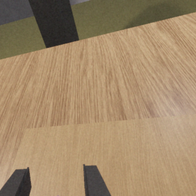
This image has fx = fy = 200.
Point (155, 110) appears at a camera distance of 0.398 m.
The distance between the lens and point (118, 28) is 2.802 m.
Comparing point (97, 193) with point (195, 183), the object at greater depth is point (195, 183).
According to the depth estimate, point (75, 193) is 0.296 m from the camera.
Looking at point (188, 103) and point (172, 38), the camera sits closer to point (188, 103).
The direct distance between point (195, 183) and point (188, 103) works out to 0.156 m.
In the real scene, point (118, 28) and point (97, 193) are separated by 2.919 m, point to point.
